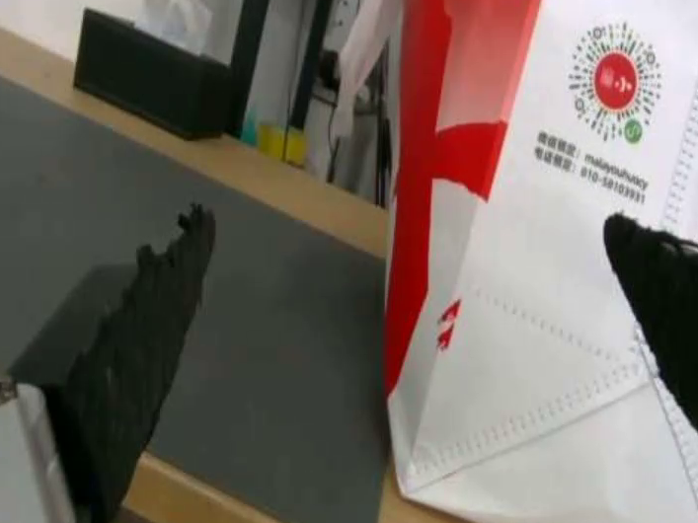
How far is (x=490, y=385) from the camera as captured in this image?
10.10 inches

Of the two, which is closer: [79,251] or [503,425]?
[503,425]

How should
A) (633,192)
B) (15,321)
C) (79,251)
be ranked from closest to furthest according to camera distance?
(633,192)
(15,321)
(79,251)

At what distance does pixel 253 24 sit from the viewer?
1.004 metres

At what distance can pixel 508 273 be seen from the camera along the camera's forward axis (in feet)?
0.807

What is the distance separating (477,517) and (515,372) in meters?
0.064

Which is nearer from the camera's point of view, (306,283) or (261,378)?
(261,378)

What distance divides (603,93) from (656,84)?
2.5cm

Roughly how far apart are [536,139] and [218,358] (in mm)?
216

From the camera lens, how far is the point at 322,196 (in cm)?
71.6

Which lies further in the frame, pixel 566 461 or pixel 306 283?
pixel 306 283

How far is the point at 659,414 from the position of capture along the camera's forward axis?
0.247 meters

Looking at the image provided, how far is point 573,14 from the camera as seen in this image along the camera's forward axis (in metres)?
0.226

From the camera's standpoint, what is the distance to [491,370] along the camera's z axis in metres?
0.255

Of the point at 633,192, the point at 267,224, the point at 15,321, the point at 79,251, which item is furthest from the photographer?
the point at 267,224

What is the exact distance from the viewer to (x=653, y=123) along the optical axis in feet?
0.742

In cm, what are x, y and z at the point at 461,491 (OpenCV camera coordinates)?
(6.2, 9.5, 26.3)

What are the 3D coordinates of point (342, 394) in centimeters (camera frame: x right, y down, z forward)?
(-0.4, 6.8, 33.5)

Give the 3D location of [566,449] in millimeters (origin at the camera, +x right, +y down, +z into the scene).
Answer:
(119, 77, 257)

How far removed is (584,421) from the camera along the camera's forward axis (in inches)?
9.97

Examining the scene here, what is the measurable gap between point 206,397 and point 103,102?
612mm

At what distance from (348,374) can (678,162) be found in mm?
234

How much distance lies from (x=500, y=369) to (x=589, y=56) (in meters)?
0.129
